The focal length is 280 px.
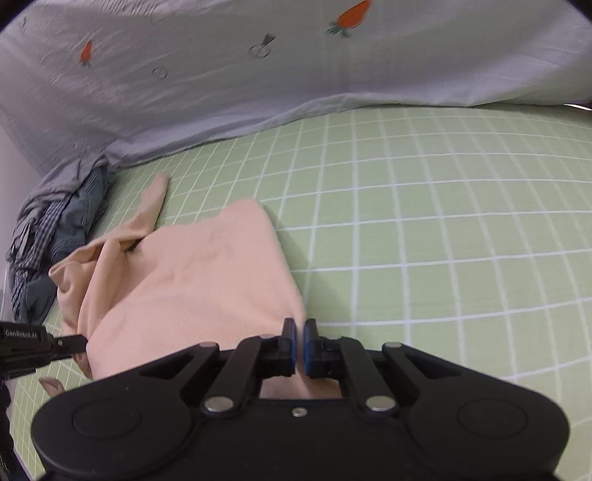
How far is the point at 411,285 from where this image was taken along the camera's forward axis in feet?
0.622

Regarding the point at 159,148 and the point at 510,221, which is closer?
the point at 510,221

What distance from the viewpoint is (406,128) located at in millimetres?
305

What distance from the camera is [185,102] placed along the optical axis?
0.406 metres

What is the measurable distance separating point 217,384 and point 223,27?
1.348 feet

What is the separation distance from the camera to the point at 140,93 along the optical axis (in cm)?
38.3

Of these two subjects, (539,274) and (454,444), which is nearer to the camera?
(454,444)

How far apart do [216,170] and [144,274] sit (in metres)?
0.196

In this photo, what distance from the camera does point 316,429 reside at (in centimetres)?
4.9

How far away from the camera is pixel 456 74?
0.282 metres

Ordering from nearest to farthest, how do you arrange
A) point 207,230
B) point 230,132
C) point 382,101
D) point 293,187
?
point 207,230 < point 293,187 < point 382,101 < point 230,132

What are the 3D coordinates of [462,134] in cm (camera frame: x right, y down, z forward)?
(19.4, -15.0, 27.2)

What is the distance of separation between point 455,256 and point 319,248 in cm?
11.2

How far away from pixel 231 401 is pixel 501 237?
0.228 meters

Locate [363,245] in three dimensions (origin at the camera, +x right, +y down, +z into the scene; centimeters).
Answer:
(4.9, -1.0, 22.3)

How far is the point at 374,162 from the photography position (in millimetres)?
279

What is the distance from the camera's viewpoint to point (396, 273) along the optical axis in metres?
0.199

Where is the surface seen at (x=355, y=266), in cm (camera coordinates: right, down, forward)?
(4.1, 0.7, 21.3)

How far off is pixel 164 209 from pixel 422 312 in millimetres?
348

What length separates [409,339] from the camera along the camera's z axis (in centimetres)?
16.6

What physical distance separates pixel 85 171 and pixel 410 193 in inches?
22.32

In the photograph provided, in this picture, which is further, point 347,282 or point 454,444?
point 347,282

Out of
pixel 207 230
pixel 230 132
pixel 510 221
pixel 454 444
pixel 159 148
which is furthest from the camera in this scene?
pixel 159 148
